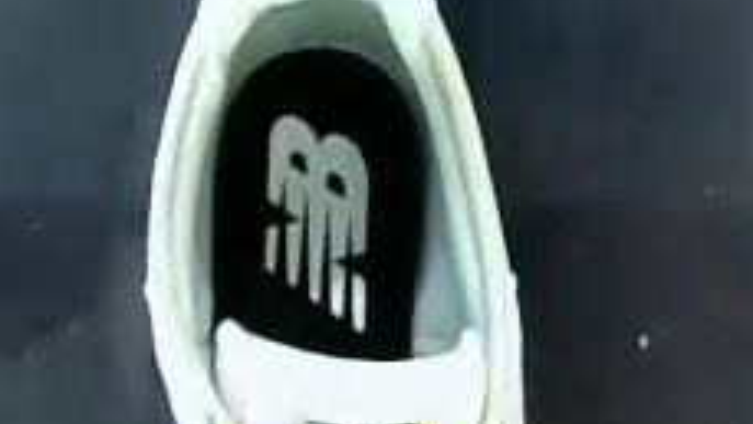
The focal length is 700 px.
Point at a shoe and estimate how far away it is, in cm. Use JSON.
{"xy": [300, 254], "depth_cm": 16.1}
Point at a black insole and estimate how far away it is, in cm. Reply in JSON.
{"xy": [320, 165], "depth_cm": 16.4}
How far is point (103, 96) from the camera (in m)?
0.26
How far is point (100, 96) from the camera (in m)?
0.26
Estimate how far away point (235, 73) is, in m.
0.15
